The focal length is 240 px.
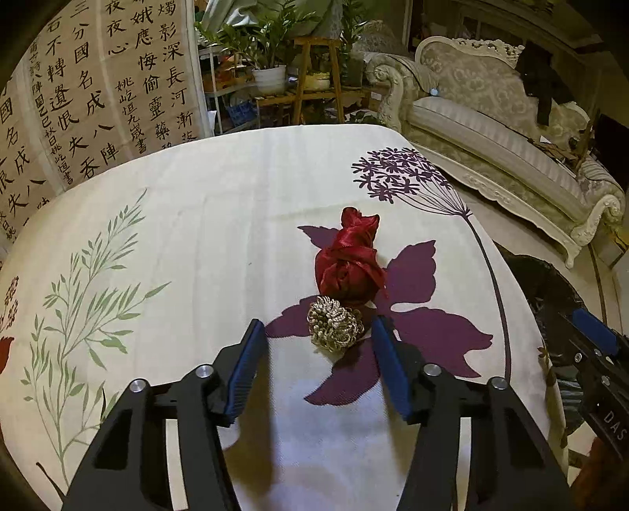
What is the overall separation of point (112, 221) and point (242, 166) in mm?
156

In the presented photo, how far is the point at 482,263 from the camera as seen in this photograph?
15.3 centimetres

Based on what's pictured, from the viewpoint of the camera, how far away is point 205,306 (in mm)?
133

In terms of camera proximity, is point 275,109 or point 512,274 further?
point 275,109

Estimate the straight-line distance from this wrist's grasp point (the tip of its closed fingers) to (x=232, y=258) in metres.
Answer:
0.073

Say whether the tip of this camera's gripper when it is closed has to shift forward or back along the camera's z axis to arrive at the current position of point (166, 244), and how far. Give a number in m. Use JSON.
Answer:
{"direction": "forward", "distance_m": 0.032}

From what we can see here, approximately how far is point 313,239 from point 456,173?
4.816 ft

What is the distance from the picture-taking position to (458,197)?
20.3 cm

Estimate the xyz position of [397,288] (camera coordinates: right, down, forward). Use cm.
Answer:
(4.9, 1.5, 14.2)

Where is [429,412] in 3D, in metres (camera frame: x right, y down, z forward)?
(0.034, 0.045, 0.056)

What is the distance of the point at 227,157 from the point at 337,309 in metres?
0.225

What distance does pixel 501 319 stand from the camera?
125mm

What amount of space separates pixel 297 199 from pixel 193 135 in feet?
2.922

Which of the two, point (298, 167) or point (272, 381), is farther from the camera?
point (298, 167)

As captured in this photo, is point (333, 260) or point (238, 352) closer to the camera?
point (238, 352)

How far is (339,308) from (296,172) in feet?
0.505

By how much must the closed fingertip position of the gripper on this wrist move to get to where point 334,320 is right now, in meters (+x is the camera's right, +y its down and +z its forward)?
(0.008, -0.008, -0.019)

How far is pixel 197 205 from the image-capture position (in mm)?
191

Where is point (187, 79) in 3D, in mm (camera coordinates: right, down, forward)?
(-482, -683, 597)

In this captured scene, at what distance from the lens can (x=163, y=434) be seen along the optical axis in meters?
0.055

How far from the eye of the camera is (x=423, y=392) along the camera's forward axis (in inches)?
2.61

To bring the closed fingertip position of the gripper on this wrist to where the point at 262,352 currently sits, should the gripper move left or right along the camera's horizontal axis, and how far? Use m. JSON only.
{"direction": "left", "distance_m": 0.027}

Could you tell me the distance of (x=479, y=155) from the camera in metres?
1.043

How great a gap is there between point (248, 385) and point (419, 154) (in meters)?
0.291

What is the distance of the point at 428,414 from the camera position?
56 millimetres

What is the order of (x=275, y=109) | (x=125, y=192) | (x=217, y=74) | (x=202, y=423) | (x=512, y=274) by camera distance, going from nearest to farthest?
(x=202, y=423), (x=512, y=274), (x=125, y=192), (x=217, y=74), (x=275, y=109)

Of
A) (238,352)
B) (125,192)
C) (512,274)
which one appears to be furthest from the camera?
(125,192)
